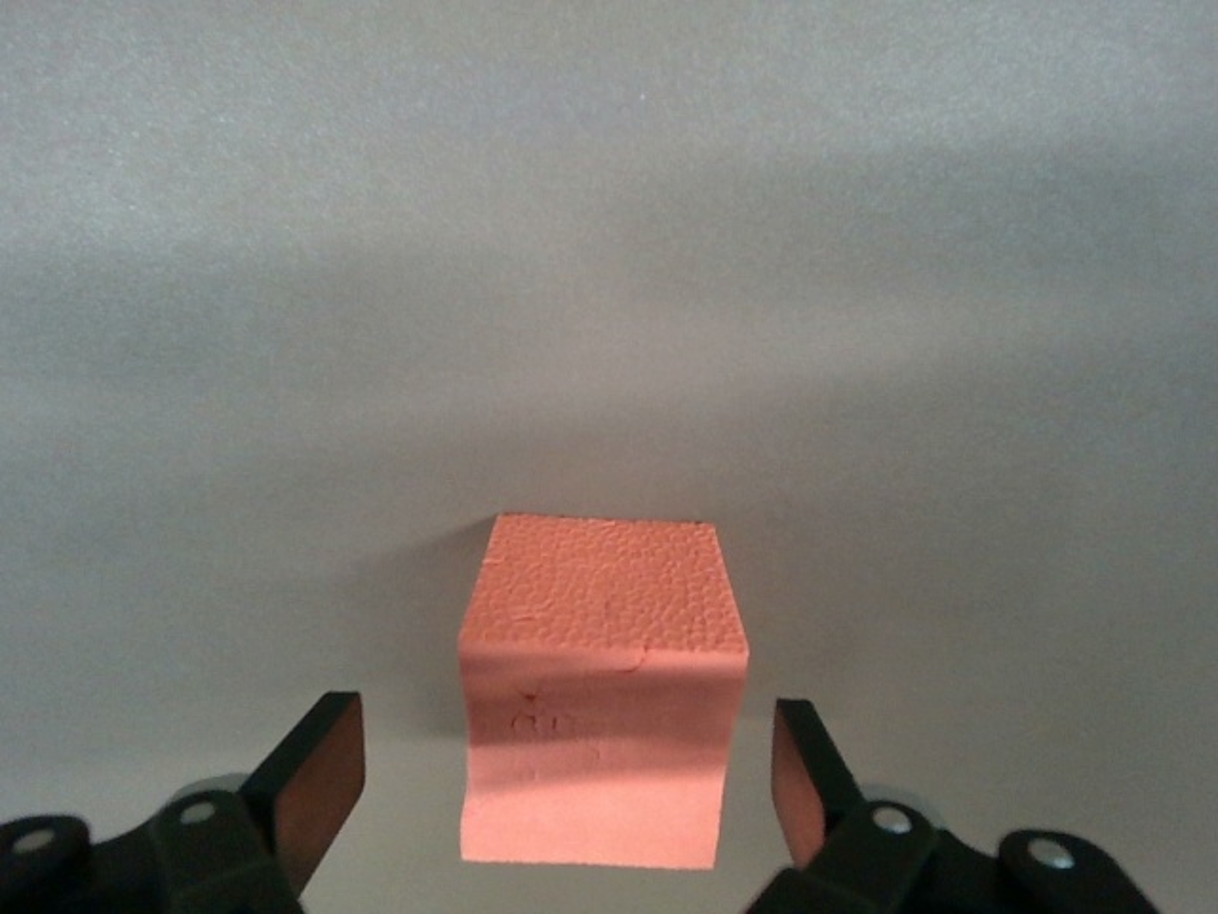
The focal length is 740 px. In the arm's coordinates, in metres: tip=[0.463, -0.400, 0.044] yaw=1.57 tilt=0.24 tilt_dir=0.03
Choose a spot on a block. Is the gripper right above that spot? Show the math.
Block: pixel (602, 648)
Spot straight below the gripper: (568, 744)
Error right in the image ≈ 0.008 m
Error up in the image ≈ 0.030 m
Image right, in the arm's axes = (cos(yaw), sin(yaw)) = (cos(1.57), sin(1.57)) = (0.001, 1.000)
Image up, in the arm's axes = (-sin(yaw), cos(yaw)) = (-1.000, 0.001)
Move = error right × image right + error up × image up = 0.008 × (0.001, 1.000) + 0.030 × (-1.000, 0.001) = (-0.030, 0.008) m
New position = tip + move = (0.463, -0.400) + (-0.030, 0.008) = (0.433, -0.392) m
Distance to move = √((-0.030)² + 0.008²) = 0.031 m
Lined up (within 0.02 m)? 0.031 ≥ 0.02, so no
